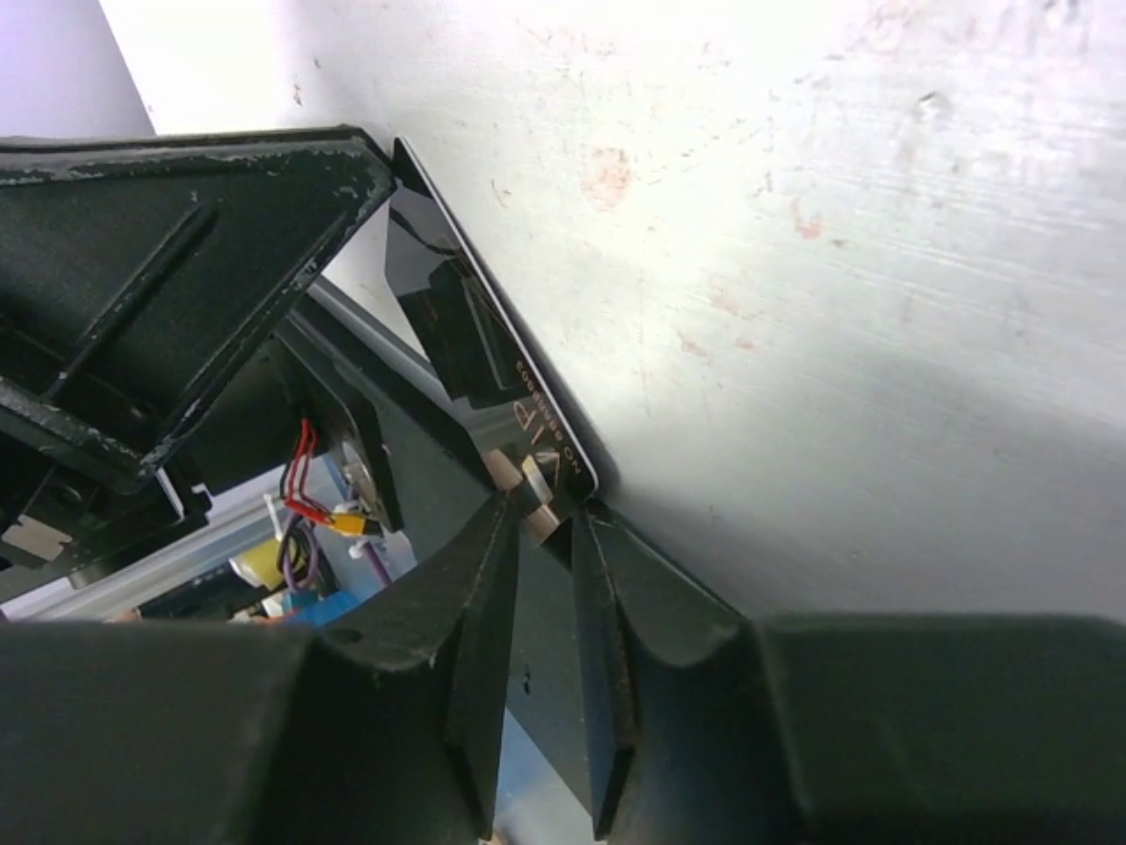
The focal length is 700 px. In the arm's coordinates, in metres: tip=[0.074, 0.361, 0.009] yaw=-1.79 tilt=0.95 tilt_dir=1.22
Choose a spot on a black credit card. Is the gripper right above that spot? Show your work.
Black credit card: pixel (505, 405)
Going straight down, the gripper lands at: (545, 507)
Offset right in the image ~ -0.021 m
Offset up in the image ~ 0.012 m
Image right, in the arm's axes = (cos(yaw), sin(yaw)) = (cos(-1.79), sin(-1.79)) = (-0.217, -0.976)
Image up, in the arm's axes = (-sin(yaw), cos(yaw)) = (0.976, -0.217)
Move = offset right * image right + offset up * image up = -0.021 * (-0.217, -0.976) + 0.012 * (0.976, -0.217) = (0.016, 0.018) m
Target = tip + move = (0.074, 0.361) + (0.016, 0.018) = (0.090, 0.379) m
Distance to move = sqrt(0.016**2 + 0.018**2) = 0.024 m
Lined up (within 0.02 m)? 0.024 >= 0.02, so no
